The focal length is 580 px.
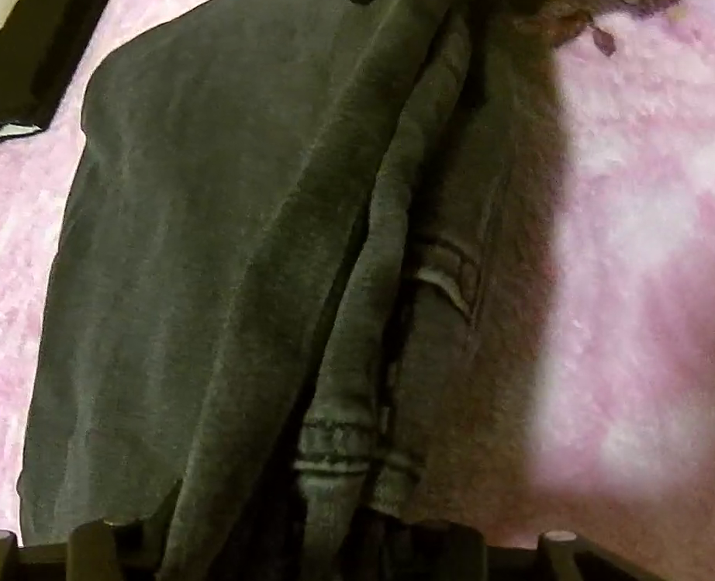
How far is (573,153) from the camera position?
19.0 cm

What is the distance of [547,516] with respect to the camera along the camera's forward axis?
0.156 meters

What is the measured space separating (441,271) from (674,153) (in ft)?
0.371

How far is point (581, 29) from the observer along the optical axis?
20.2 cm

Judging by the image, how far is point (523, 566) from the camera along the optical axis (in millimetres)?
89

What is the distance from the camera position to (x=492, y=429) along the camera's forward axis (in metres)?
0.176

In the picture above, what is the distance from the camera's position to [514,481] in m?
0.166

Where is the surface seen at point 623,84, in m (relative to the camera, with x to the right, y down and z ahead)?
(0.099, -0.077, 0.185)

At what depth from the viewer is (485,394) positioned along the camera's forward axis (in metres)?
0.182

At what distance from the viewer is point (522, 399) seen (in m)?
0.174

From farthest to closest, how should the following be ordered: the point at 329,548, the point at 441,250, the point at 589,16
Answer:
the point at 589,16 → the point at 441,250 → the point at 329,548

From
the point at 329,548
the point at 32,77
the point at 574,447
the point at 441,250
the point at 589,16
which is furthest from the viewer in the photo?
the point at 32,77

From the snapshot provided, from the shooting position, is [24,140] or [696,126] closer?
[696,126]

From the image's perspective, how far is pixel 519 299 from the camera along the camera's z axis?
0.610 ft

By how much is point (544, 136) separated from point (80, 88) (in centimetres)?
46.6

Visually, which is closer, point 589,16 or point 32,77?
point 589,16

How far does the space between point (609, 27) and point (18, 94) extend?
1.813ft

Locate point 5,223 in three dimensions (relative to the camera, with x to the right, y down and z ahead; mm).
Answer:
(-367, -81, 520)

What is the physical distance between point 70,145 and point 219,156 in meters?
0.289

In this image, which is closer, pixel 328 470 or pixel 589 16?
pixel 328 470

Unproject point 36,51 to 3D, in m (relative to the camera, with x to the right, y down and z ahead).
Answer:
(-0.328, -0.268, 0.504)

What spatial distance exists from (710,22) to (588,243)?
0.107m
